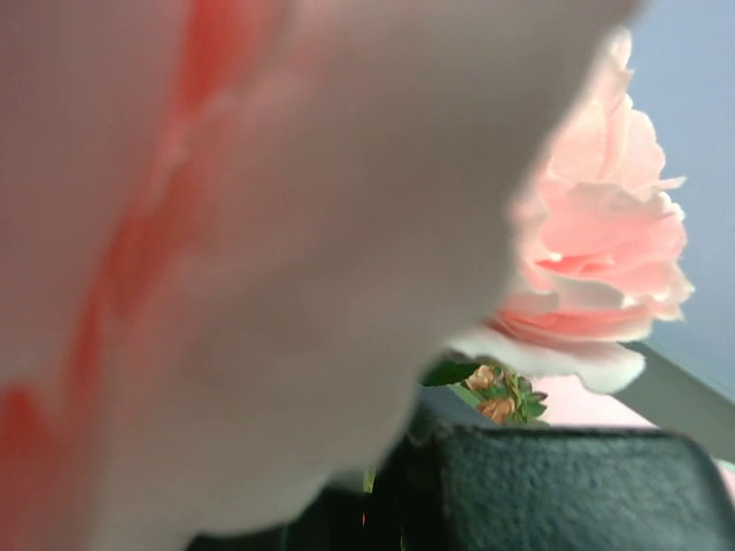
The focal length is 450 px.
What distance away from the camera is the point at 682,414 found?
25.86 inches

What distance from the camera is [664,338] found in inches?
30.64

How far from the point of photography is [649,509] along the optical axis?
30 millimetres

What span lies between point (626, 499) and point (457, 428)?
0.012m

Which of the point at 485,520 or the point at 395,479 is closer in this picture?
the point at 485,520

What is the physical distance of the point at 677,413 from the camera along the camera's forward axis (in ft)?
2.162

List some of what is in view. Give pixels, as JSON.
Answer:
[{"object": "blurred pink bloom", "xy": [230, 253]}]

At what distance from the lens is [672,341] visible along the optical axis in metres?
0.771

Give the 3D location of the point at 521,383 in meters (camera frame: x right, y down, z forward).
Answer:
(0.230, 0.167, 0.691)

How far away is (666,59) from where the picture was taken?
2.068 ft

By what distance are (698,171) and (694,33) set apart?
186 mm

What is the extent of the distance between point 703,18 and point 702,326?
0.456 meters

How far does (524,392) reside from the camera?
68.1 centimetres

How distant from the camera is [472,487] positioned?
31 mm

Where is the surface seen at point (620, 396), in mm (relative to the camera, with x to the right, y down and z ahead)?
(382, 186, 687)

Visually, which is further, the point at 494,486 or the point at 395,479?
the point at 395,479
